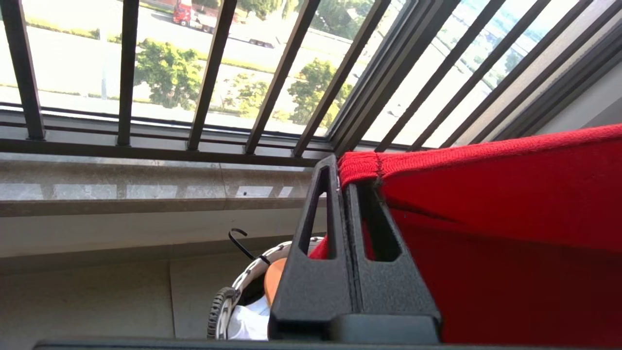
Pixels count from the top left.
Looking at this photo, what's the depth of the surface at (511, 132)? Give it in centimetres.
122.2 centimetres
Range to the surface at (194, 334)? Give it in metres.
0.772 metres
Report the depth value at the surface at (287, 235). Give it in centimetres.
93.6 centimetres
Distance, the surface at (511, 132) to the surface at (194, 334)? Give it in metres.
1.293 metres
